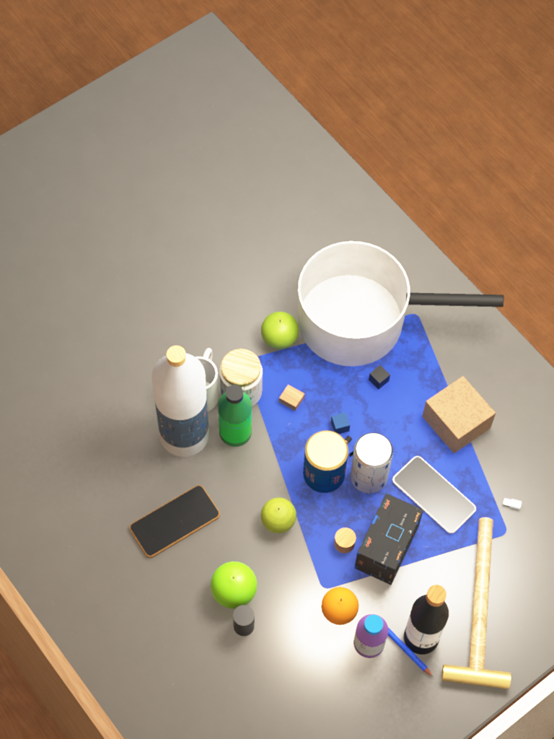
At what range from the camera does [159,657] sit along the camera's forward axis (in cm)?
241.3

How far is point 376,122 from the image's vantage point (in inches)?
145.81

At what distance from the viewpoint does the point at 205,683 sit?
239.5 centimetres

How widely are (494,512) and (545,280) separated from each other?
3.615 feet

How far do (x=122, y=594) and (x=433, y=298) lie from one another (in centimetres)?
75.3

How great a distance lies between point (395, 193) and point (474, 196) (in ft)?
0.641

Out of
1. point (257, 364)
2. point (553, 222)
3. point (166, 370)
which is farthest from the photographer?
point (553, 222)

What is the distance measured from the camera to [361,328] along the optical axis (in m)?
2.694

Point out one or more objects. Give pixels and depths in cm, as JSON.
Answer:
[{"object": "pot", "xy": [362, 302], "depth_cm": 271.9}, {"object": "box", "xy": [388, 538], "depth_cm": 242.7}]

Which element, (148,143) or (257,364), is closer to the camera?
(257,364)

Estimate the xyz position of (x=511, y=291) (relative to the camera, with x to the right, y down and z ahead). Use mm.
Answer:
(562, -188, 3484)

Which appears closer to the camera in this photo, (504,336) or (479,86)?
(504,336)

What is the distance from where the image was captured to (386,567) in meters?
2.413

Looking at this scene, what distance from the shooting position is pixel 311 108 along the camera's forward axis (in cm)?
372.0

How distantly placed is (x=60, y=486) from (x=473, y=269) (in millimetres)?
1363

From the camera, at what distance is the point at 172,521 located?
8.247 ft

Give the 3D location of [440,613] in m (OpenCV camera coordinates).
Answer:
(0.256, 0.381, 2.274)

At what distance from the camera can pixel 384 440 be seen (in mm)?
2462
